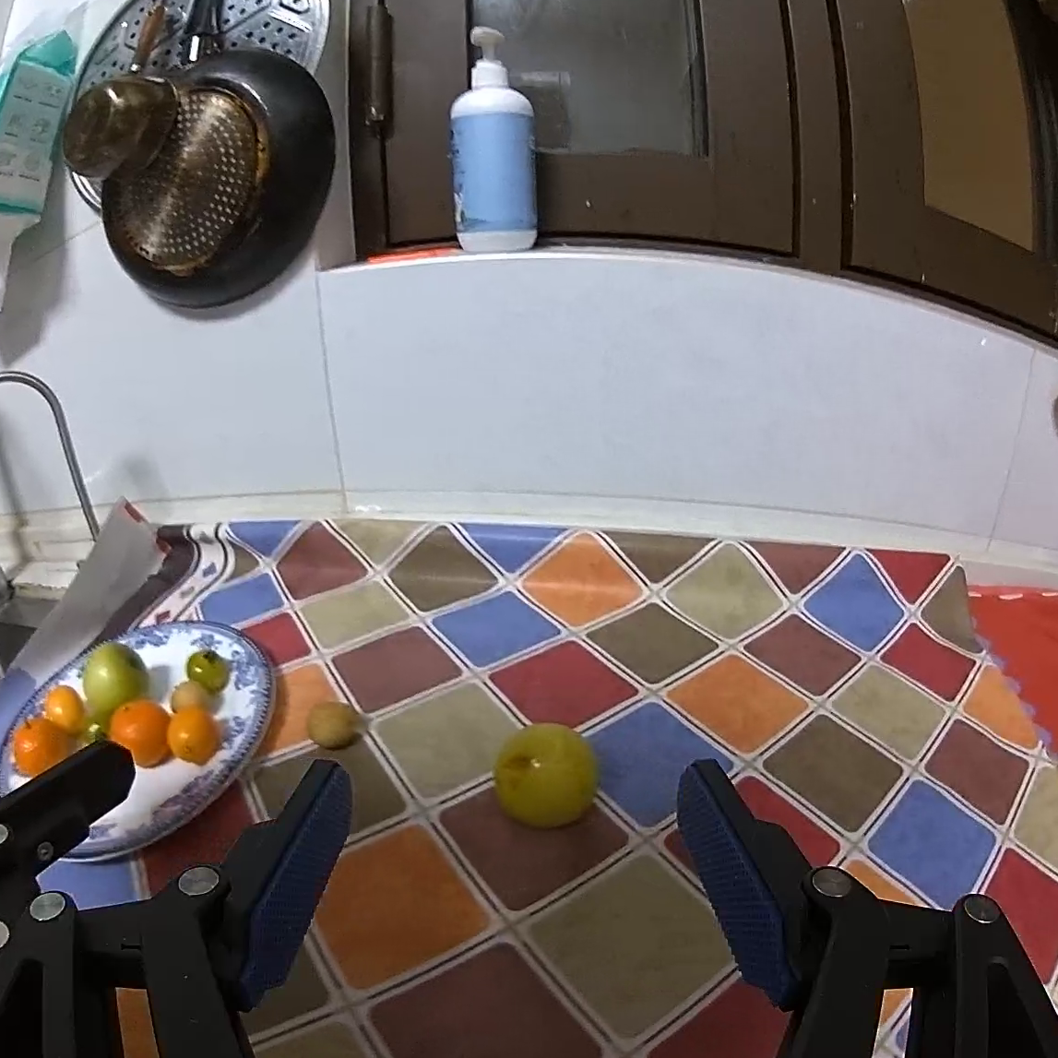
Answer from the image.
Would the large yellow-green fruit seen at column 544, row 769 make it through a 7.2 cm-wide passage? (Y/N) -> Y
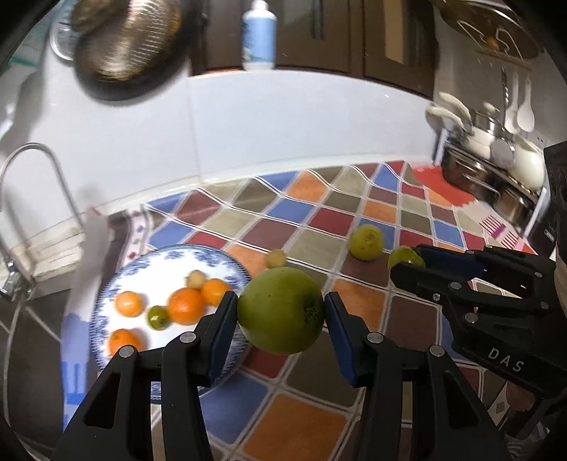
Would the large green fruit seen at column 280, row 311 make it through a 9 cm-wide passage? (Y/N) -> Y
